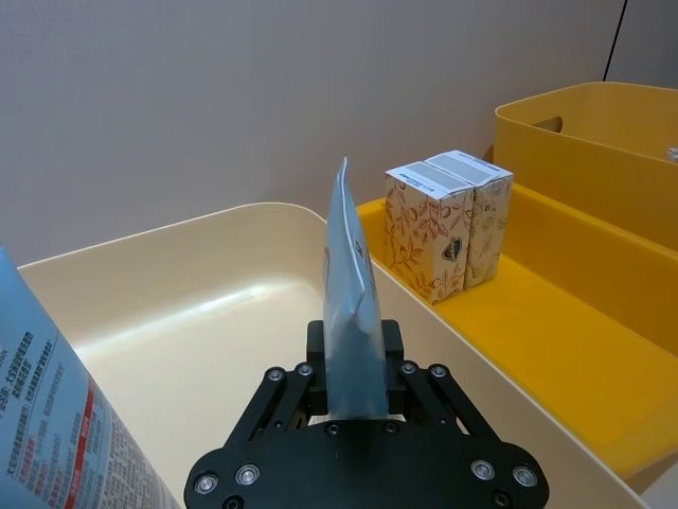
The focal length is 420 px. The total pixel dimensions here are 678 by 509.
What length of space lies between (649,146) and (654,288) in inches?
10.16

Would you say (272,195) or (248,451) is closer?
(248,451)

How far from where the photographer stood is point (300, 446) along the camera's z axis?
12.4 cm

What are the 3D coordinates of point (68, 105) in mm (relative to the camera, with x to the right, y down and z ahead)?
(-169, -95, 259)

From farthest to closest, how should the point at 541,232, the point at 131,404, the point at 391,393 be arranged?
the point at 541,232 > the point at 131,404 > the point at 391,393

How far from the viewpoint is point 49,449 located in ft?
0.360

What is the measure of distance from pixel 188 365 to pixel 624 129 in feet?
1.705

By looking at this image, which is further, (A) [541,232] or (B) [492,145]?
(B) [492,145]

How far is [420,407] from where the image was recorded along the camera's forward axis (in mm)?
144

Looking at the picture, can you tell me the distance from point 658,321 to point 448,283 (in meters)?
0.145

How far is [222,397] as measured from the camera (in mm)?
283

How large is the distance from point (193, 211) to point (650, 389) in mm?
346

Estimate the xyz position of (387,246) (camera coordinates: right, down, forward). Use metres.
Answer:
(0.042, -0.009, 0.361)

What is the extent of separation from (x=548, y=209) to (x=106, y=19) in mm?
339

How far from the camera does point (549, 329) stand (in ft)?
1.035

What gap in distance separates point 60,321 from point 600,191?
1.390ft

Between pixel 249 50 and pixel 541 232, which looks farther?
pixel 541 232

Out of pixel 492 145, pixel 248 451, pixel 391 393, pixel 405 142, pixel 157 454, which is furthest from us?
pixel 492 145

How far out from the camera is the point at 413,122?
38.9 cm

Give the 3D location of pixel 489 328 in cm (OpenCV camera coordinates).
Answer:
(11.7, 5.5, 32.0)

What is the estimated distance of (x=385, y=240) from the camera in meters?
0.361

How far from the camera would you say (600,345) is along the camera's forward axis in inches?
11.79

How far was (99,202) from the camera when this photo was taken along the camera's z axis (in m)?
0.295
